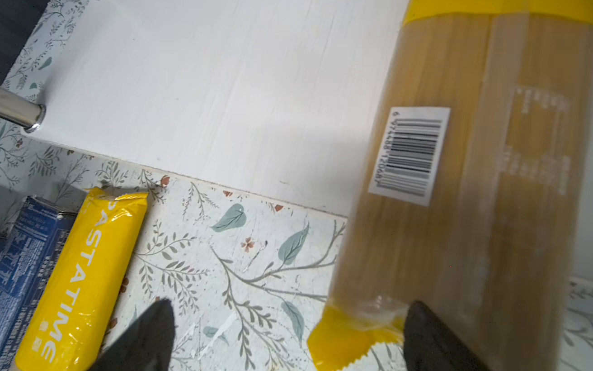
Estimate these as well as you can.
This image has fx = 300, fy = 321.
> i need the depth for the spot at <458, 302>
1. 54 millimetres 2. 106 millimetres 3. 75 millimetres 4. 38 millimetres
2
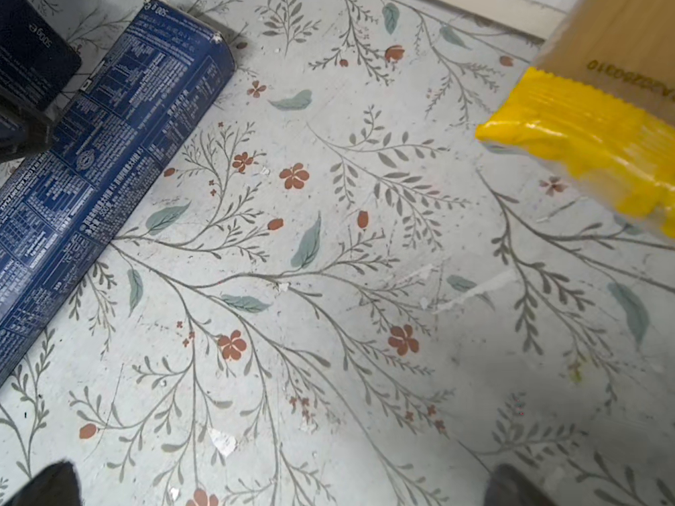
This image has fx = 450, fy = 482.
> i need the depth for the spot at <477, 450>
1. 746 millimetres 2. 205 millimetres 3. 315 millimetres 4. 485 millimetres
2
